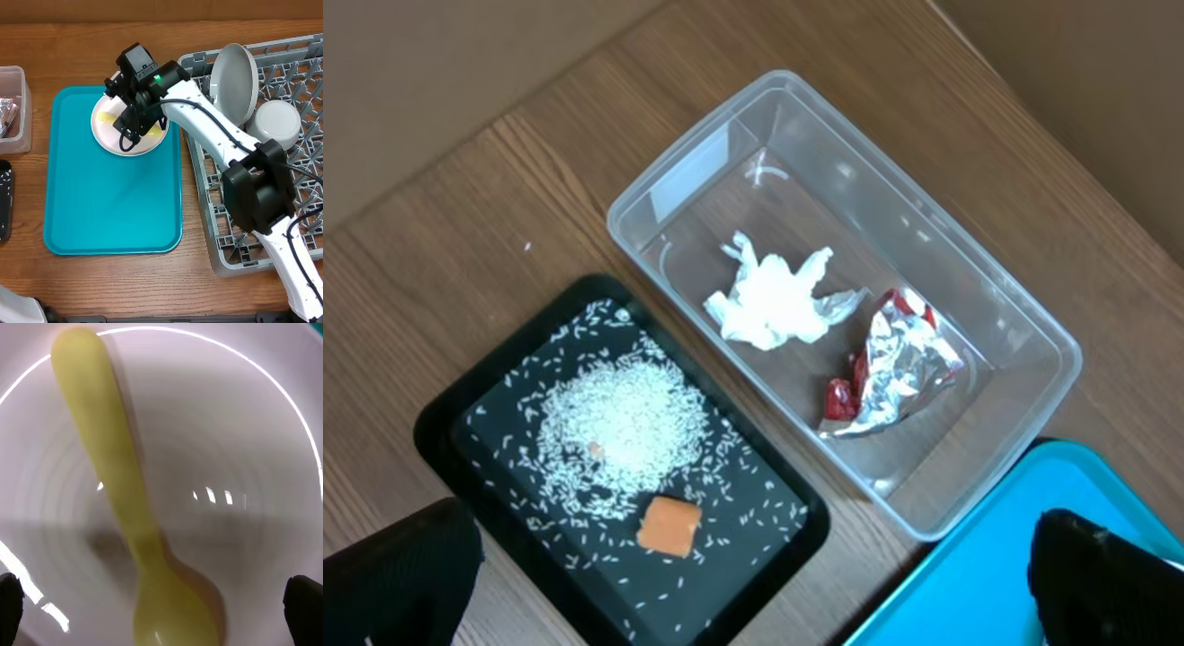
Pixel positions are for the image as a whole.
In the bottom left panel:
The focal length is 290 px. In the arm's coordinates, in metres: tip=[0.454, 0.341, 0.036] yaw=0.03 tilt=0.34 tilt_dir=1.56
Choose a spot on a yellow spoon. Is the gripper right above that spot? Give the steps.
Yellow spoon: at (124, 498)
Going straight down, the gripper lands at: (151, 555)
Offset right in the image ~ -0.011 m
Offset up in the image ~ 0.025 m
Image right, in the arm's axes = (cos(yaw), sin(yaw)) = (cos(0.03), sin(0.03)) = (1.000, 0.030)
Image up, in the arm's axes = (-sin(yaw), cos(yaw)) = (-0.030, 1.000)
Move = offset right * image right + offset up * image up = -0.011 * (1.000, 0.030) + 0.025 * (-0.030, 1.000) = (-0.012, 0.025) m
Target = tip + move = (0.454, 0.341) + (-0.012, 0.025) = (0.442, 0.366) m
Length of the move = sqrt((-0.012)**2 + 0.025**2) = 0.028 m
Lined up (within 0.02 m)? 0.028 >= 0.02, so no
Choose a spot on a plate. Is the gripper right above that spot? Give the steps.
Plate: at (272, 458)
Going straight down, the gripper lands at: (151, 555)
Offset right in the image ~ 0.051 m
Offset up in the image ~ 0.043 m
Image right, in the arm's axes = (cos(yaw), sin(yaw)) = (cos(0.03), sin(0.03)) = (1.000, 0.030)
Image up, in the arm's axes = (-sin(yaw), cos(yaw)) = (-0.030, 1.000)
Move = offset right * image right + offset up * image up = 0.051 * (1.000, 0.030) + 0.043 * (-0.030, 1.000) = (0.050, 0.045) m
Target = tip + move = (0.454, 0.341) + (0.050, 0.045) = (0.504, 0.386) m
Length of the move = sqrt(0.050**2 + 0.045**2) = 0.067 m
Lined up (within 0.02 m)? 0.067 >= 0.02, so no
